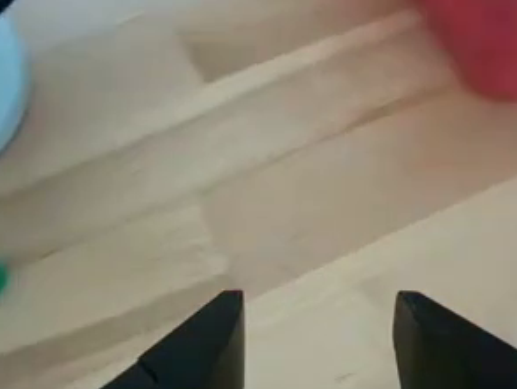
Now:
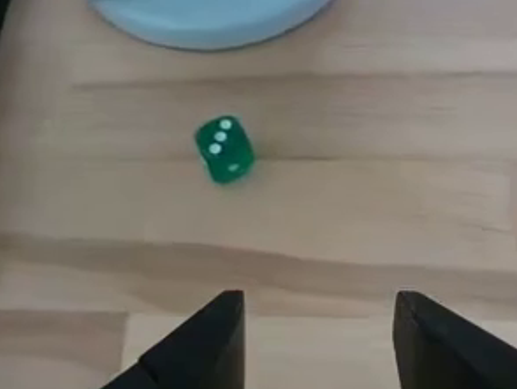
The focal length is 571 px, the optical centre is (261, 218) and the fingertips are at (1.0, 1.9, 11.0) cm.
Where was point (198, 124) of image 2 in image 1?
out of view
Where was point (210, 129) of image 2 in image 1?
out of view
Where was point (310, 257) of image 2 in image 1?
[76, 329]
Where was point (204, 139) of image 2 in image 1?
out of view
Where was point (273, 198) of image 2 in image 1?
[31, 297]
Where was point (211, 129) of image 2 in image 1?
out of view
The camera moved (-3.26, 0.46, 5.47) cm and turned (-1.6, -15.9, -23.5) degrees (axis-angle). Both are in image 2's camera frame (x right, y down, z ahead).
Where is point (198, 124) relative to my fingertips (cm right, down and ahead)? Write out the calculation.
Match in image 1: out of view, so can't triangulate
Depth ≈ 18.2 cm
Right of the camera = (x − centre x) × depth ÷ focal length = (198 − 261) × 18.2 ÷ 571 = -2.0 cm
Down from the camera = (y − centre y) × depth ÷ focal length = (124 − 218) × 18.2 ÷ 571 = -3.0 cm
Offset = (right, down, depth) − fingertips = (-2.0, -3.0, 18.2) − (1.0, 1.9, 11.0) = (-3.0, -4.9, 7.2) cm
Would the fingertips close on that exact spot? no
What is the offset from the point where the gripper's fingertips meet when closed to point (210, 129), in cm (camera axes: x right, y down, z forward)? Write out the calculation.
Match in image 1: out of view, so can't triangulate
Depth ≈ 16.9 cm
Right of the camera = (x − centre x) × depth ÷ focal length = (210 − 261) × 16.9 ÷ 571 = -1.5 cm
Down from the camera = (y − centre y) × depth ÷ focal length = (129 − 218) × 16.9 ÷ 571 = -2.6 cm
Offset = (right, down, depth) − fingertips = (-1.5, -2.6, 16.9) − (1.0, 1.9, 11.0) = (-2.5, -4.5, 5.9) cm
Would the fingertips close on that exact spot? no
